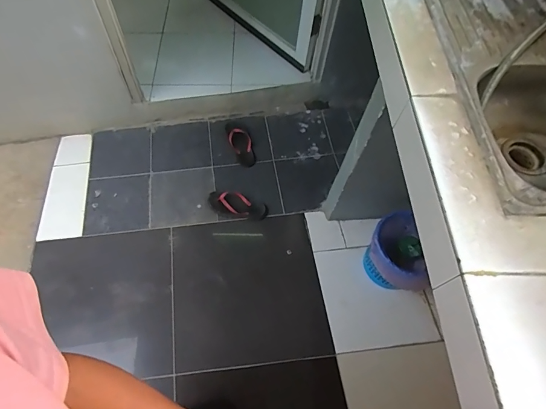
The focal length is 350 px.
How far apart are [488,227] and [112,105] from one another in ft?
5.366

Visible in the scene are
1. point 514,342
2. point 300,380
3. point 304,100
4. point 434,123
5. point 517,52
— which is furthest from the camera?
point 304,100

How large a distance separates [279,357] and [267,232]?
50.3cm

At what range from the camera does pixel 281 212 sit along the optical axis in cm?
157.7

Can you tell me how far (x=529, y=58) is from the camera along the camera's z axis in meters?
0.878

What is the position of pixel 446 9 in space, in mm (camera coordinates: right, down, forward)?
(440, -499, 951)

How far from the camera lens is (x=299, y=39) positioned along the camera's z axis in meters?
1.649

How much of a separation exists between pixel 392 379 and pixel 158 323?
2.827 ft

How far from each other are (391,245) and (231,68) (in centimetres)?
112.6

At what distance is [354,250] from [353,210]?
0.570 ft

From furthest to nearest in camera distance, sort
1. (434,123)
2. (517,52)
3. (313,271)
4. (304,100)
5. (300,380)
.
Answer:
1. (304,100)
2. (313,271)
3. (300,380)
4. (517,52)
5. (434,123)

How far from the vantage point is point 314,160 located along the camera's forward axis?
5.677 ft

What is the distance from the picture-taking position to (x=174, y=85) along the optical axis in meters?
1.762

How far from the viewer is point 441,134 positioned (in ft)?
2.482

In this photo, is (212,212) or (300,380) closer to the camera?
(300,380)

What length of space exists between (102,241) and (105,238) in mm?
19

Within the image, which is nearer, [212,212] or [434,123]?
[434,123]

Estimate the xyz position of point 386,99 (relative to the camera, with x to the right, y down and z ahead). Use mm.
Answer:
(286, -270, 934)

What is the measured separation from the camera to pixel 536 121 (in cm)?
92.8

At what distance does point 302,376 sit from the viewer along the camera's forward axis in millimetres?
1284

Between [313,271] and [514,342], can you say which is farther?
[313,271]

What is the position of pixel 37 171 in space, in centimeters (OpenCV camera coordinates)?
(-115.7, -16.2, 162.2)

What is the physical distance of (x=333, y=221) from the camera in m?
1.568
